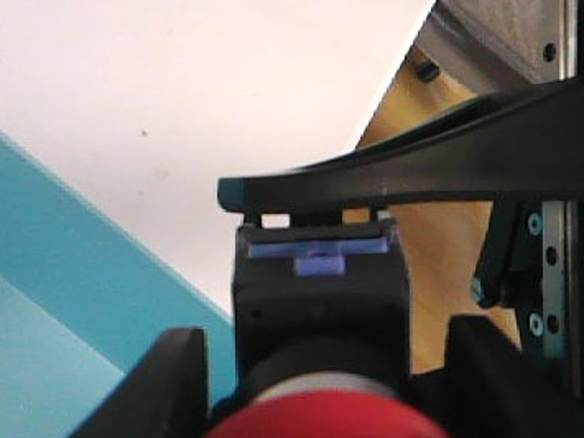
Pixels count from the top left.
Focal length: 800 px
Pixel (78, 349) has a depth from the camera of 0.491 meters.
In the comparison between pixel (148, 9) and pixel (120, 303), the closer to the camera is pixel (120, 303).
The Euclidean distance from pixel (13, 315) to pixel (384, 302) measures 0.391 meters.
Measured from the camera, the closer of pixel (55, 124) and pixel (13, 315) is pixel (13, 315).
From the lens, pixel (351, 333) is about 0.135 meters away.
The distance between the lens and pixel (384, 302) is 0.133 meters.
